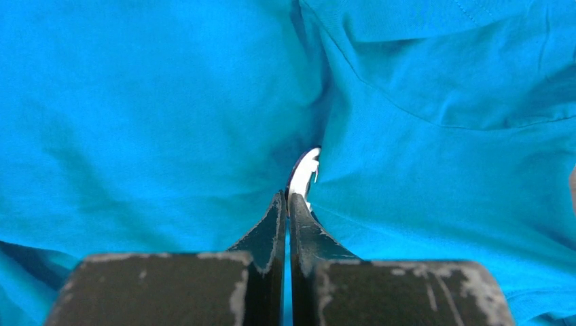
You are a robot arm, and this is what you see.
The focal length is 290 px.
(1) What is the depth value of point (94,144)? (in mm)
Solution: Approx. 154 millimetres.
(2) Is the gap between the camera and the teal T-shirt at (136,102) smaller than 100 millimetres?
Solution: No.
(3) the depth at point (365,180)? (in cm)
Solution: Approx. 17.3 centimetres.
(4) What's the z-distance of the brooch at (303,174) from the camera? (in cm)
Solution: Approx. 15.8 centimetres.
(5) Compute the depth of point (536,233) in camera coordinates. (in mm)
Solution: Approx. 180 millimetres.
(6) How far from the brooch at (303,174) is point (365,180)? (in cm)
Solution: Approx. 4.0 centimetres.
